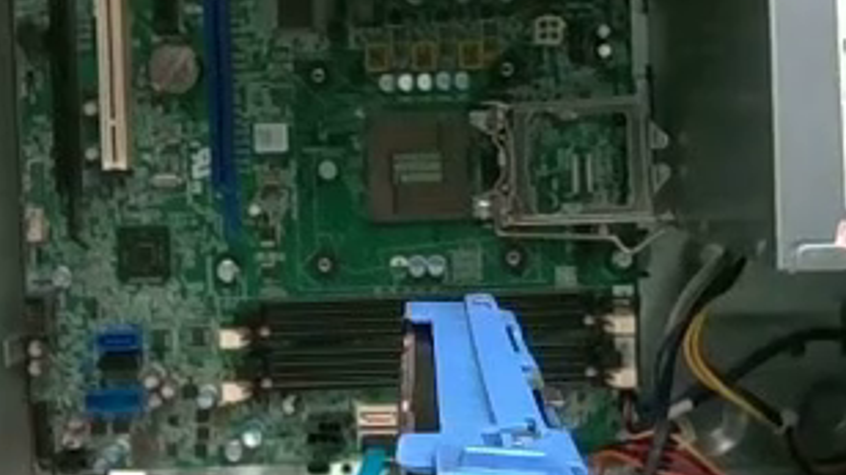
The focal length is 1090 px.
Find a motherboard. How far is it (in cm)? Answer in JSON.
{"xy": [322, 105], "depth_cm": 42.8}
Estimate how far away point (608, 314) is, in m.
0.42
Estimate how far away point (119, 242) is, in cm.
42.8
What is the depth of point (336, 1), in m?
0.43
